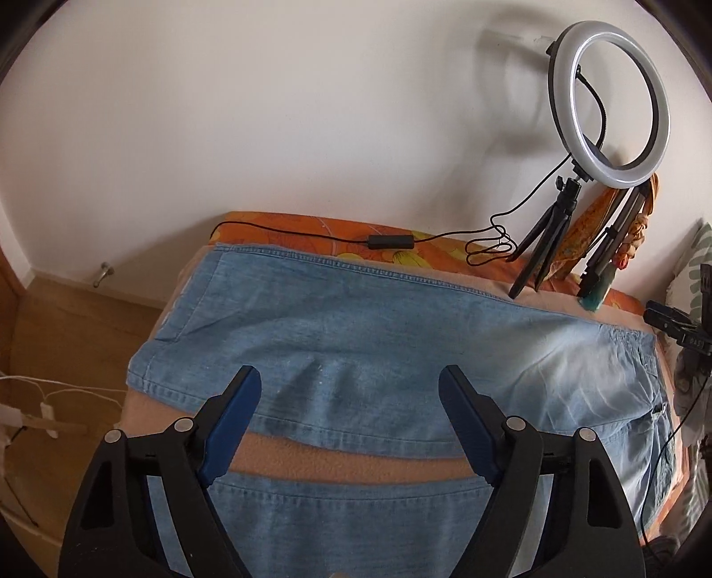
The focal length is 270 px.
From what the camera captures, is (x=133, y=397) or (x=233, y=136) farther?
(x=233, y=136)

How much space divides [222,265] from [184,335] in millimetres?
106

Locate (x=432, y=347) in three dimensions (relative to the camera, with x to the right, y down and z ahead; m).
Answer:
(0.085, 0.055, 0.286)

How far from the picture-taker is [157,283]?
0.576 meters

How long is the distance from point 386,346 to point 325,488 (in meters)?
0.152

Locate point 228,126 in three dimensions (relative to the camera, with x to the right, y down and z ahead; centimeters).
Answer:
(-18.5, -25.0, 32.2)

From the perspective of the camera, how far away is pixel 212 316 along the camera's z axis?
272 mm

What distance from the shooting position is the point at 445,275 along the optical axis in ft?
1.231

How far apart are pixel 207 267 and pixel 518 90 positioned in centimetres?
49.8

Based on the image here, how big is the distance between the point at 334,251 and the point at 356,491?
298 mm

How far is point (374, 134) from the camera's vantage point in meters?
0.340

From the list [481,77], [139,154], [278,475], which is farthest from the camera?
[139,154]

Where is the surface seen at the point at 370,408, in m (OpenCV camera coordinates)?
(0.015, 0.100, 0.230)

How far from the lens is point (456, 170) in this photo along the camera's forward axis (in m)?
0.374

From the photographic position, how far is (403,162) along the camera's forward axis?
37.3 centimetres

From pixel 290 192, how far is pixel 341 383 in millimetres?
309

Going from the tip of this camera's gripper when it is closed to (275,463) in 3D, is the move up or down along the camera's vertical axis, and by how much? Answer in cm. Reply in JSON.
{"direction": "down", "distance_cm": 10.2}

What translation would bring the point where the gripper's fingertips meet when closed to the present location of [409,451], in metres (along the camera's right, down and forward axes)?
(0.049, 0.100, 0.079)

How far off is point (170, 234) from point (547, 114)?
71.7 cm

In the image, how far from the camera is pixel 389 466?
0.200 meters

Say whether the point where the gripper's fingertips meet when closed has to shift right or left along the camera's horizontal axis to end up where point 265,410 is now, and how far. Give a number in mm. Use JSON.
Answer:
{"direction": "left", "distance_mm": 76}

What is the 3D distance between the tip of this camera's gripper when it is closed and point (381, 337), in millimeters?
157

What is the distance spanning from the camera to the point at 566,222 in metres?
0.302

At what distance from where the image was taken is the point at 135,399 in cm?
19.4

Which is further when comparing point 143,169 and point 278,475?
point 143,169

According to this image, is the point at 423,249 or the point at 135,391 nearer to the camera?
the point at 135,391

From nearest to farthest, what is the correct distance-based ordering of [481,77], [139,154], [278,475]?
[278,475] → [481,77] → [139,154]
